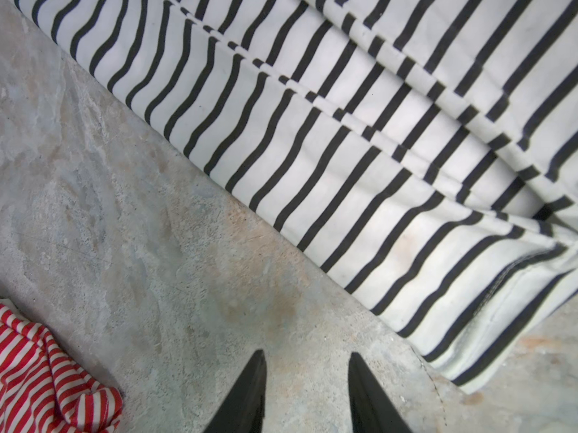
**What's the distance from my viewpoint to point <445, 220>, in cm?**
13

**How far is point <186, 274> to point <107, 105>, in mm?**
128

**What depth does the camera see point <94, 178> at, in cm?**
20

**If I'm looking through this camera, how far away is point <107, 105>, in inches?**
7

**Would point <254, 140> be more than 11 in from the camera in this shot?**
no

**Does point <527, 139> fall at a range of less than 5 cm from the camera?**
no

